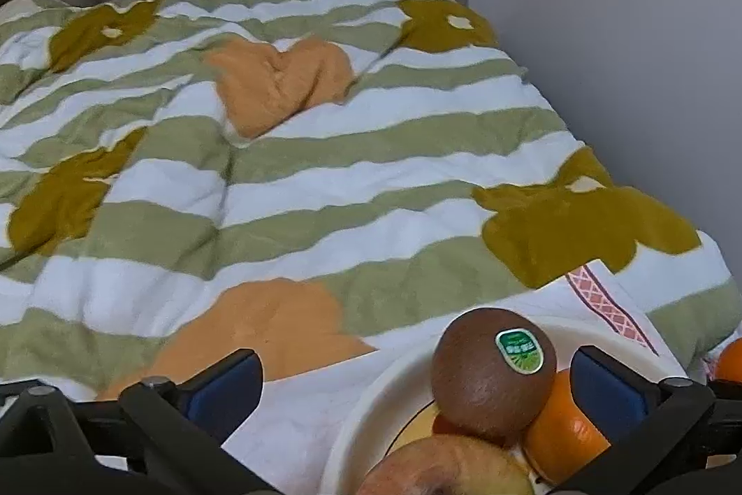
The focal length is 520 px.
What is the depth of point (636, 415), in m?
0.11
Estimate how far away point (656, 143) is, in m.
0.77
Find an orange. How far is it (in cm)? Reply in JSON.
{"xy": [564, 431], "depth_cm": 20.6}
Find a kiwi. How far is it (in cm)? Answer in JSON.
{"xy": [490, 382], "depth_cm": 19.3}
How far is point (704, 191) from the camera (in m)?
0.70
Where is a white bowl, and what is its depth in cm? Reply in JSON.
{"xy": [358, 424], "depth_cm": 20.7}
